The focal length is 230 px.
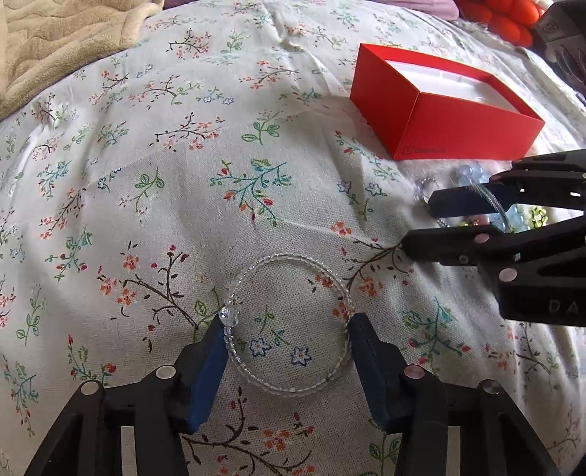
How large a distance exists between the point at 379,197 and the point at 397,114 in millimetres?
65

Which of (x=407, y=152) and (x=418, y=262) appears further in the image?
(x=407, y=152)

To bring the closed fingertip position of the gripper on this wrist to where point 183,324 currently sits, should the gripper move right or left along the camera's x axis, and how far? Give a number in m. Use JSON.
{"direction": "left", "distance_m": 0.051}

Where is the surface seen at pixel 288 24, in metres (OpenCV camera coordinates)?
(-0.007, -0.297, 0.268)

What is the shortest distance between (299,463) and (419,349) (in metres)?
0.076

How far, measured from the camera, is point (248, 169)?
15.8 centimetres

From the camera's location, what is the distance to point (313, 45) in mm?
268

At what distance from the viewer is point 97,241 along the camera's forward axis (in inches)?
5.35

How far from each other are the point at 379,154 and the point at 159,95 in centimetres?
20.8

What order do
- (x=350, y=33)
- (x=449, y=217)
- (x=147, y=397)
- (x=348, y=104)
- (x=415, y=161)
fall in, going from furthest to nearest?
(x=350, y=33) → (x=348, y=104) → (x=415, y=161) → (x=449, y=217) → (x=147, y=397)

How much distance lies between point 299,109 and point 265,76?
7.0cm

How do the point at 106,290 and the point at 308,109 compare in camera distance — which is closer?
the point at 106,290

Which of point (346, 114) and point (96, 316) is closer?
point (96, 316)

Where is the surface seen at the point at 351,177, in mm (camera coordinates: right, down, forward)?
(36, -43, 159)

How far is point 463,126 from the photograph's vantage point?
6.13 inches

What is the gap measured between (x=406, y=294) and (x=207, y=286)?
0.100 meters

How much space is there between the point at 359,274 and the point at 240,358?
0.231 feet

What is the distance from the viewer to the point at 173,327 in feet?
0.370

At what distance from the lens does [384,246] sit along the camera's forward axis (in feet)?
0.459

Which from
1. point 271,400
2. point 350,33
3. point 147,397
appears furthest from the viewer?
point 350,33

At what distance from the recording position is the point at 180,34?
25.0 cm

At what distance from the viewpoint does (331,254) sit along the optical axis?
135 millimetres

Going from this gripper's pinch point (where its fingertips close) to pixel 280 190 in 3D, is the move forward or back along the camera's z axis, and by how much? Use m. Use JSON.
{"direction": "forward", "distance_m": 0.021}

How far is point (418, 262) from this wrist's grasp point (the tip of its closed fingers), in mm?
74

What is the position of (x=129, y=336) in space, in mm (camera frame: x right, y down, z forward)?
(-82, 45, 109)

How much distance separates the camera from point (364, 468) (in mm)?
82

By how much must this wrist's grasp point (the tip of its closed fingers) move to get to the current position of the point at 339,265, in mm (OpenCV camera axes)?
(23, -25, 2)
